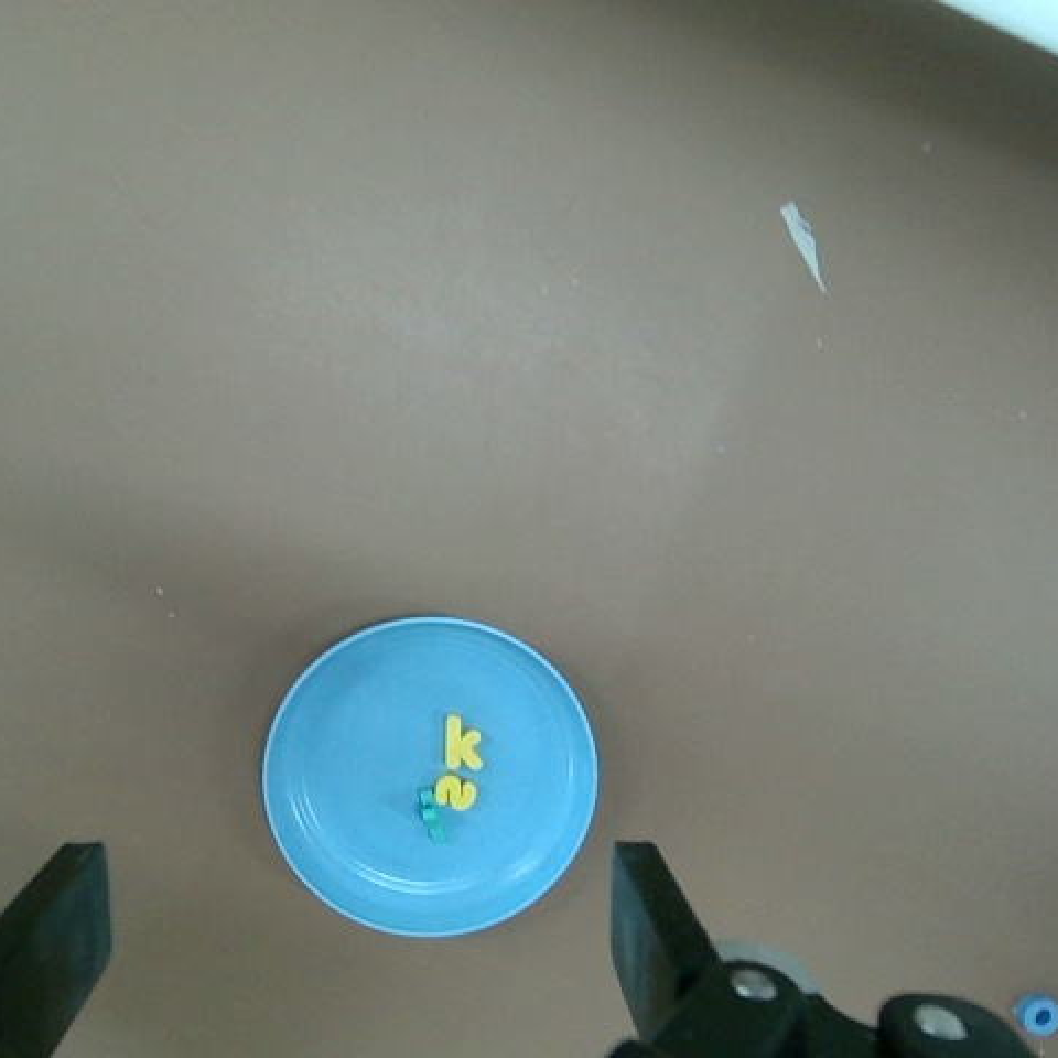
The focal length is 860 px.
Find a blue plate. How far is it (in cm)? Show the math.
Position in the image: (362, 737)
Edges: (265, 776), (596, 776)
Apparent span = 596 - 265 = 331 px
Physical span ≈ 19.6 cm
Distance = focal length * physical span / apparent span = 860 * 19.6 / 331 = 50.9 cm
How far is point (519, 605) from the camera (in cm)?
51.6
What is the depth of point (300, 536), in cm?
50.8
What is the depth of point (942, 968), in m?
0.55
